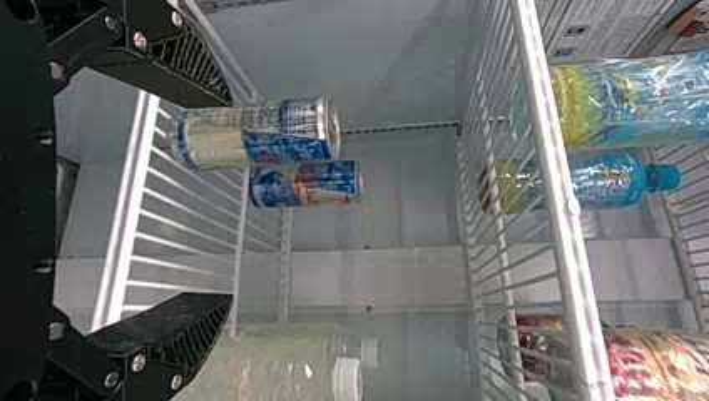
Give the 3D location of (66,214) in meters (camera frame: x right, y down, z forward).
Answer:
(-0.559, 0.030, 0.684)

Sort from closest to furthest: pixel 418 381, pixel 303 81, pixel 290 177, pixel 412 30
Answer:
pixel 412 30
pixel 290 177
pixel 303 81
pixel 418 381

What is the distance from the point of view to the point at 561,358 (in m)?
0.232

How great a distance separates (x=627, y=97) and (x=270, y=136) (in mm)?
252

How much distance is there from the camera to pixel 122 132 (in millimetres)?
593

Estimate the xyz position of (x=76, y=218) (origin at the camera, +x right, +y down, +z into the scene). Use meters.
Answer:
(-0.540, 0.037, 0.684)

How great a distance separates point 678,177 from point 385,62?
34.6 cm

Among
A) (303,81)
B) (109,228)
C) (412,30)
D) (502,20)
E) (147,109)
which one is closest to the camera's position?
(147,109)

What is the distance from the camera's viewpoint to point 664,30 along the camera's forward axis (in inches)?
15.32

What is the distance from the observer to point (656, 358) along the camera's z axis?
202mm

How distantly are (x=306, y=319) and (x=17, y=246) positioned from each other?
0.511 metres

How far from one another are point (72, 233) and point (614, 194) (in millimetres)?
865

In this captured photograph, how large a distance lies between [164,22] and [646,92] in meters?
0.280

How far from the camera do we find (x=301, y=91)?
19.20 inches

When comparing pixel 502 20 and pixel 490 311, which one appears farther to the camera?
pixel 490 311

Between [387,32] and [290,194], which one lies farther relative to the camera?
[290,194]

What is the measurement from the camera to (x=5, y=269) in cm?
7.1

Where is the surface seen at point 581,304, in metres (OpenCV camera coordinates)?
(0.113, 0.055, 0.185)

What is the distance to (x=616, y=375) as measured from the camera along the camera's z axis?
19.9 centimetres

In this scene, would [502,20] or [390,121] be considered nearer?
[502,20]

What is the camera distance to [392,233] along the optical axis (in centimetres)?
58.4

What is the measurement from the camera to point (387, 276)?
54.2 cm

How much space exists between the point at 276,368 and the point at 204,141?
18.2 centimetres
